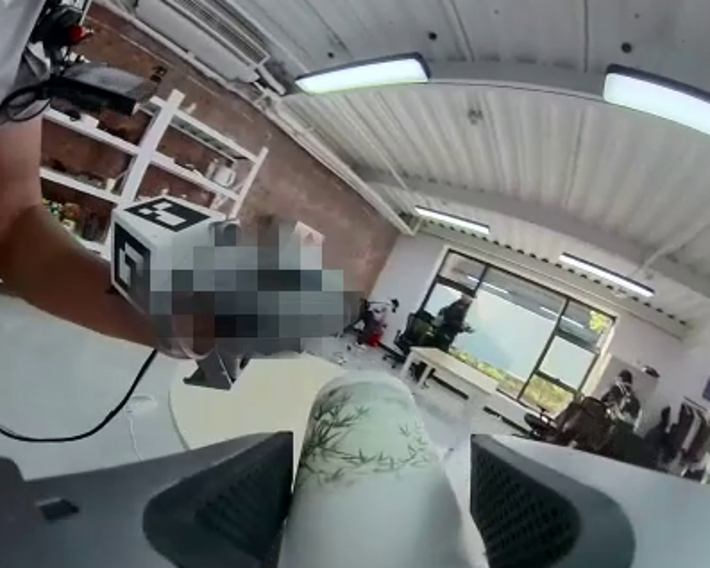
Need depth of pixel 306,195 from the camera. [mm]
About 3999 millimeters.

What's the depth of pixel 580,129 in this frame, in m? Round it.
About 1.47 meters.

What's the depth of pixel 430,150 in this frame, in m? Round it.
About 2.98 meters.

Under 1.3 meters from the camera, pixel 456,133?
No.

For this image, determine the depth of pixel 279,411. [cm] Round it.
About 86 centimeters.

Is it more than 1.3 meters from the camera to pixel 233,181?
Yes.

